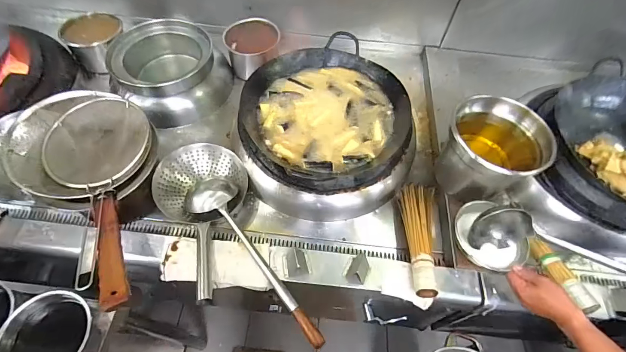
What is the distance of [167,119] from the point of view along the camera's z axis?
40.27 inches

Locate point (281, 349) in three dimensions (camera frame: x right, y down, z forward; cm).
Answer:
(-13.4, 74.5, 141.1)

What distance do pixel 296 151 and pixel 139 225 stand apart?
1.504ft

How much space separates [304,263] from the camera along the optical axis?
780 mm

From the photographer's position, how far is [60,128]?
0.815m

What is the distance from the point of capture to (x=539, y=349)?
56.73 inches

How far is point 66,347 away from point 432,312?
3.108ft

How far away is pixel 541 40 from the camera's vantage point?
4.330ft

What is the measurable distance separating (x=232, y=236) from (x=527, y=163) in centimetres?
76.4

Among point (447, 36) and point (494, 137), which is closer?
point (494, 137)

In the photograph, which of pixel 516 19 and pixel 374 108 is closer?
pixel 374 108

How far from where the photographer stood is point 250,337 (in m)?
1.429

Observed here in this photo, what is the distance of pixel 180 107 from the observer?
1156 mm

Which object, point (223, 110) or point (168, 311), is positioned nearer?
point (223, 110)

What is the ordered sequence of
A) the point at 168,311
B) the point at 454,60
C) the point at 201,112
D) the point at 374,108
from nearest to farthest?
the point at 374,108, the point at 201,112, the point at 454,60, the point at 168,311

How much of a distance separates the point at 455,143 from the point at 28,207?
112.6 centimetres

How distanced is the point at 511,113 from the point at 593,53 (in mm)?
830

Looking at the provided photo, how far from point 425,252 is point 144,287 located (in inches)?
49.03

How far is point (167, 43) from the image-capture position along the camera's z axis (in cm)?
109.9

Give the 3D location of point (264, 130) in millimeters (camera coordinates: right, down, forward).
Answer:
(-123, -115, 837)

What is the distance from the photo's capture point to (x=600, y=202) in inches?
32.94

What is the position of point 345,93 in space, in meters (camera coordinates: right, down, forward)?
(0.092, -0.229, 0.917)

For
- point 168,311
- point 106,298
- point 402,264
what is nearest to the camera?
point 106,298
